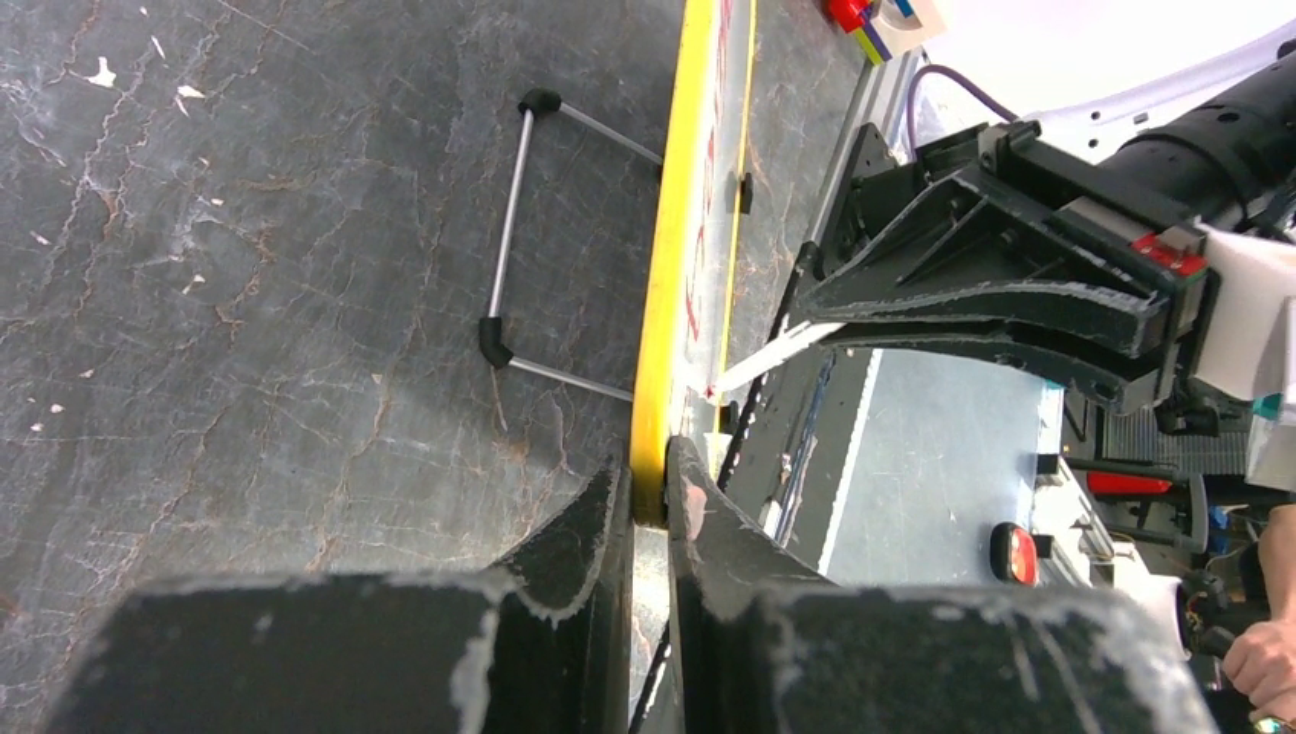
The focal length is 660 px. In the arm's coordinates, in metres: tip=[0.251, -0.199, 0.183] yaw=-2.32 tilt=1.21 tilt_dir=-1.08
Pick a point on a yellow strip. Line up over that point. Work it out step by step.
Yellow strip: pixel (650, 419)
Where the gripper would land: (381, 478)
Gap right in the picture ≈ -0.018 m (measured parallel to the ground, though from here the point appears right of the landing spot)
Gap up in the picture ≈ 0.003 m
Picture right, in the arm's axes = (cos(yaw), sin(yaw)) = (cos(-2.32), sin(-2.32)) = (-0.681, -0.732)
Picture up, in the arm's axes = (-sin(yaw), cos(yaw)) = (0.732, -0.681)
Move = gap right × picture right + gap up × picture up = -0.018 × (-0.681, -0.732) + 0.003 × (0.732, -0.681) = (0.014, 0.011) m
Target = tip + move = (0.251, -0.199) + (0.014, 0.011) = (0.265, -0.188) m
Distance to move = √(0.014² + 0.011²) = 0.018 m
Lined up already (within 0.02 m)? 0.018 < 0.02, so yes
